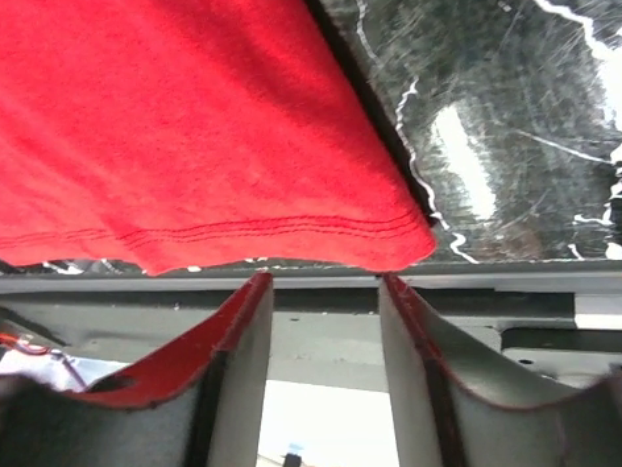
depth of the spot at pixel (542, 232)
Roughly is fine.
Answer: roughly 162 millimetres
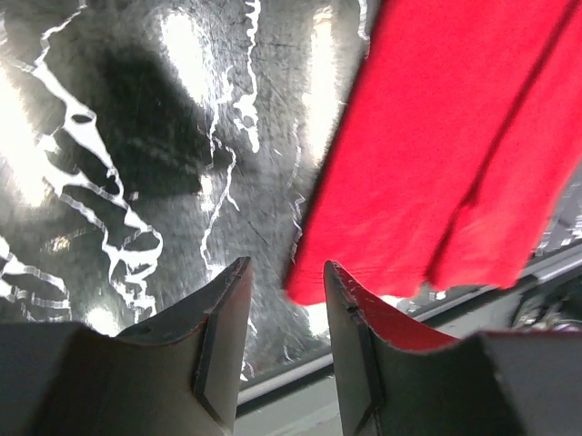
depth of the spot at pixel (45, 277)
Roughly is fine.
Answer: roughly 156 millimetres
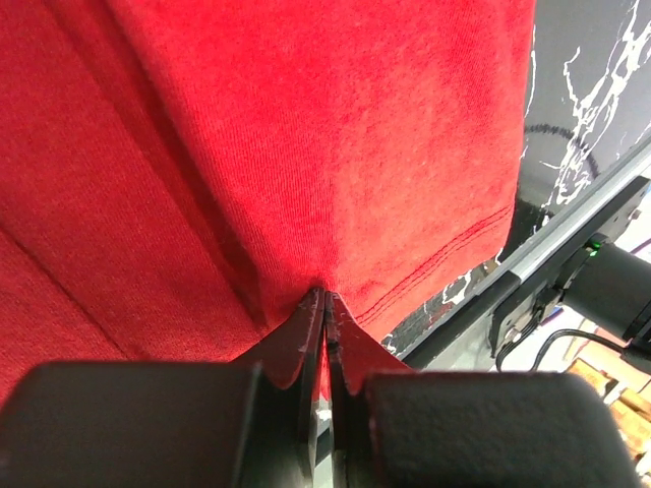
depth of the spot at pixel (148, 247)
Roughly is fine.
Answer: roughly 95 millimetres
